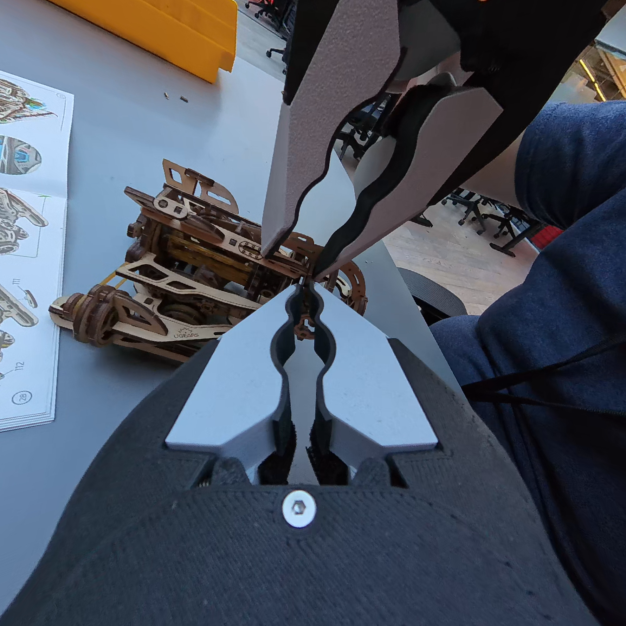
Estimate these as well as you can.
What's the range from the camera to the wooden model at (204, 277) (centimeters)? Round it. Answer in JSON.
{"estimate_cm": 15}
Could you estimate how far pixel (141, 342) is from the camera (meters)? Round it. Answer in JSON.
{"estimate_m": 0.15}
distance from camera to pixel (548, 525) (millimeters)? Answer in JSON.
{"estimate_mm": 251}
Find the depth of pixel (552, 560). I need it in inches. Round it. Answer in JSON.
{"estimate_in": 2}
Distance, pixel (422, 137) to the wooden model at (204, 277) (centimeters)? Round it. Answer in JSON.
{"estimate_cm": 12}
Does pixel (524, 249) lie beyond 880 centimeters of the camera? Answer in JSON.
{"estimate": false}
